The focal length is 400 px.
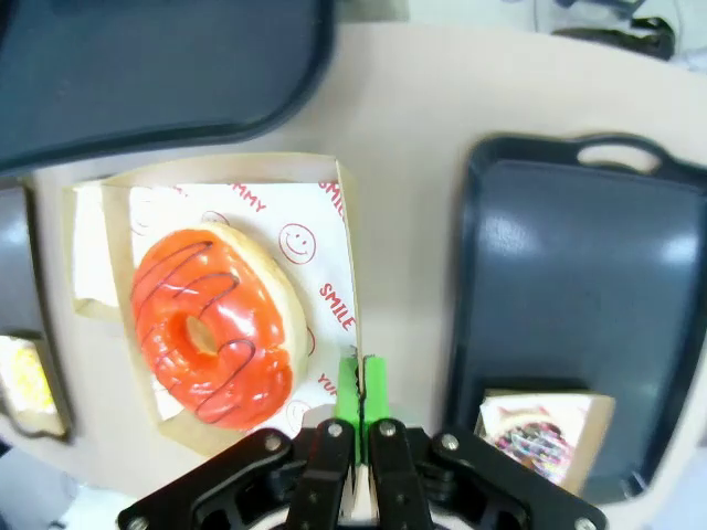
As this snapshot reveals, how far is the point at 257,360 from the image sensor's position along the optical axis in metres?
0.156

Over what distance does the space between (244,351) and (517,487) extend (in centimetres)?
11.4

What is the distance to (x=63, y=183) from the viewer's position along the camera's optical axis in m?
0.370

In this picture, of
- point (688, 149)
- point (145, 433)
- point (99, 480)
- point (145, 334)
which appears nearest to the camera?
point (145, 334)

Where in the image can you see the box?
(220, 168)

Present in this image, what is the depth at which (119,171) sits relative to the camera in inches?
13.99

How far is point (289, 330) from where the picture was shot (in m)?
0.157

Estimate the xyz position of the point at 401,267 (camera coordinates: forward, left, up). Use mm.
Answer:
(345, -40, 6)

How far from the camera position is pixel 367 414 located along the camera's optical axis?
12.0cm

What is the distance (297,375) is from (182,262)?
69mm

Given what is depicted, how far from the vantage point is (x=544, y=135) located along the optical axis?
0.301 m

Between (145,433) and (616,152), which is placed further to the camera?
(145,433)

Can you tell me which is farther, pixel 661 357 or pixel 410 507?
pixel 661 357

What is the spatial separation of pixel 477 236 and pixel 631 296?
0.168 meters

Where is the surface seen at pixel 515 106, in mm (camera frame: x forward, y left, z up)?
(299, -135, 141)

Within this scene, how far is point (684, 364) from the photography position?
0.319 metres

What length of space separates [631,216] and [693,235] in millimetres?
86

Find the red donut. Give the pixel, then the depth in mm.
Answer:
[210, 326], 158 mm

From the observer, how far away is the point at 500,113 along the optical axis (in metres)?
0.303
